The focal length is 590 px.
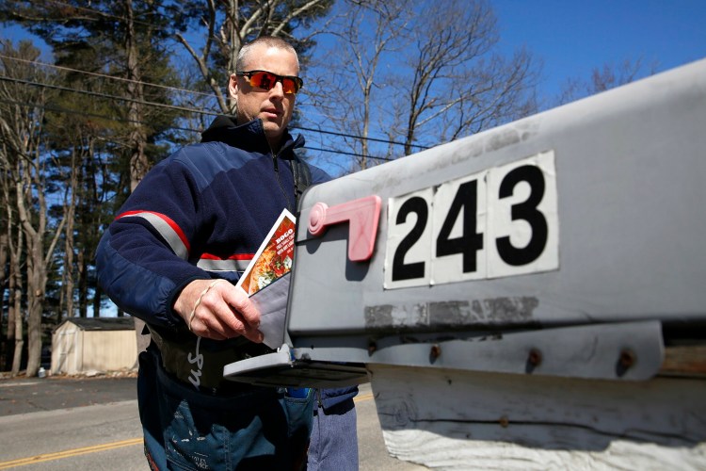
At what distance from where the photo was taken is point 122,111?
21.4 meters

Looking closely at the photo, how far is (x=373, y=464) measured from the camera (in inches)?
219

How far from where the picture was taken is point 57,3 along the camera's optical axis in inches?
741

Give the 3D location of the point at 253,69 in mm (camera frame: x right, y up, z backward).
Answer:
(-364, 608, -2145)

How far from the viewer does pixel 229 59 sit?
612 inches

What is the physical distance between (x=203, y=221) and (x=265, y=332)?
1.88ft

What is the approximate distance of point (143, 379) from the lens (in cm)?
204

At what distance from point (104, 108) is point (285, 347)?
2266 cm

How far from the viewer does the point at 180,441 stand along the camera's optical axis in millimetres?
1737

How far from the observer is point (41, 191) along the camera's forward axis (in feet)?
79.8

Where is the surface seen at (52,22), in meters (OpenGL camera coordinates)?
(-9.84, 6.98, -19.17)

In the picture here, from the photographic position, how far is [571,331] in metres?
0.86

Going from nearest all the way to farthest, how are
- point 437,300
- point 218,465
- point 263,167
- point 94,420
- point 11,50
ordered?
point 437,300
point 218,465
point 263,167
point 94,420
point 11,50

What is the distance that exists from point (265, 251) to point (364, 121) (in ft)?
63.1

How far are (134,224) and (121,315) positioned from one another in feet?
112

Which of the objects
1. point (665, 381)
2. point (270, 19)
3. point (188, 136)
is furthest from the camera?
point (188, 136)

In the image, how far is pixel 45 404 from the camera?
39.5 ft

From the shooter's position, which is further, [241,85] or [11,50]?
[11,50]

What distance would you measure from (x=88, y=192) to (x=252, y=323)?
110 ft

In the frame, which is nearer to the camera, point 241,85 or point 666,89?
point 666,89

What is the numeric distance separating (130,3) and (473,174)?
70.5 ft

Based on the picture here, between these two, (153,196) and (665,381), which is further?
(153,196)

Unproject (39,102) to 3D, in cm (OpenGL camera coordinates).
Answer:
(-1127, 478, -2103)
